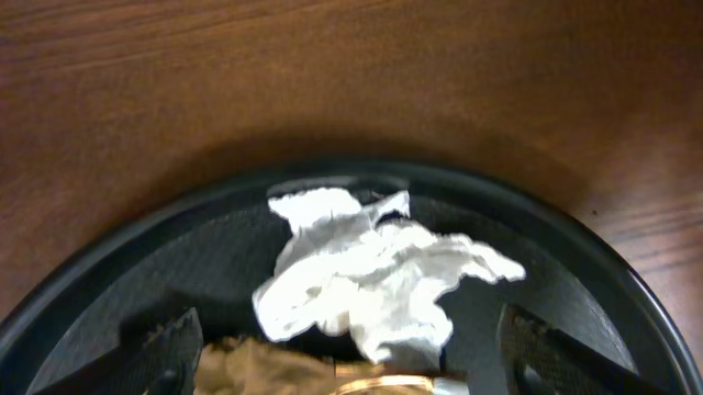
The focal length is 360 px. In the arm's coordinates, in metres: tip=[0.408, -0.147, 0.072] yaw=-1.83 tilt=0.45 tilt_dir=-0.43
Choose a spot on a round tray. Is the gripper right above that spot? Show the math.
Round tray: pixel (189, 258)
Spot straight below the gripper: (338, 271)
Gap right in the picture ≈ -0.069 m
Gap up in the picture ≈ 0.003 m
Picture right, in the arm's axes = (cos(yaw), sin(yaw)) = (cos(-1.83), sin(-1.83)) = (-0.256, -0.967)
Picture up, in the arm's axes = (-sin(yaw), cos(yaw)) = (0.967, -0.256)
Move = gap right · picture right + gap up · picture up = -0.069 · (-0.256, -0.967) + 0.003 · (0.967, -0.256) = (0.021, 0.066) m
Goal = tip + move = (0.408, -0.147) + (0.021, 0.066) = (0.429, -0.081) m
Distance to move = √(0.021² + 0.066²) = 0.069 m
Lined up (within 0.02 m)? 0.069 ≥ 0.02, so no
